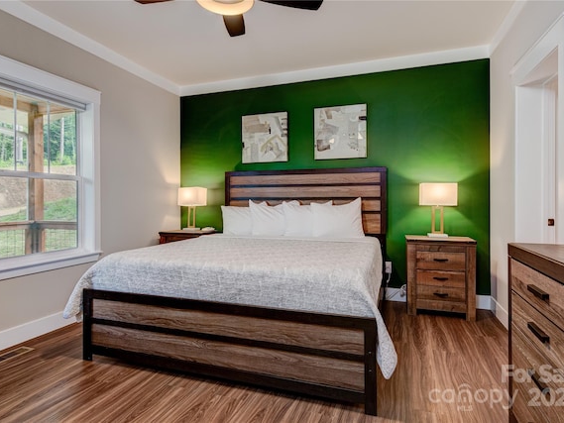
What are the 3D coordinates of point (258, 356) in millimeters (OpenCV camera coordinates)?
(-137, 837, 1837)

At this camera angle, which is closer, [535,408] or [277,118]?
[535,408]

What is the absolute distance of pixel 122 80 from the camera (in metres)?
3.56

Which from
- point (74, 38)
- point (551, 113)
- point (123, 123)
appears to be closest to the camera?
point (551, 113)

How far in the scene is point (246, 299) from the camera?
1882 mm

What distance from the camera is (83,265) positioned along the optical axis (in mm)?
3158

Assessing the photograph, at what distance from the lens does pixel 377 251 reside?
107 inches

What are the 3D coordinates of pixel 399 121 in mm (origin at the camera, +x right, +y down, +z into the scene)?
(1351, -1033, 3607)

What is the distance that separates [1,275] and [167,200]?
204cm

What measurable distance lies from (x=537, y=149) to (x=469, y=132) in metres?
0.96

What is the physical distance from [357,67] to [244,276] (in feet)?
9.81

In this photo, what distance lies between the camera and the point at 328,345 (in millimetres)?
1690

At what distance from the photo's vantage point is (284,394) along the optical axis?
1829 millimetres

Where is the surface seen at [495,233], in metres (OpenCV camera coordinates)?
(2.13, 0.22, 3.14)

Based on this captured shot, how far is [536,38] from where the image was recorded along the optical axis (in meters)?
2.21

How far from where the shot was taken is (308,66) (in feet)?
12.6

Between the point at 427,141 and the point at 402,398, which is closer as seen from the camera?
the point at 402,398

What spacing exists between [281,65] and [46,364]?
360 centimetres

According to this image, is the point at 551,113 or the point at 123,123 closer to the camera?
the point at 551,113

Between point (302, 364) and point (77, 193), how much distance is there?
277 cm

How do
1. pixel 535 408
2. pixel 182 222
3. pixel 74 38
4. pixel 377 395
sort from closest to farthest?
pixel 535 408
pixel 377 395
pixel 74 38
pixel 182 222

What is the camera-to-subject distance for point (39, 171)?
2.84 metres

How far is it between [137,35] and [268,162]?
1929 mm
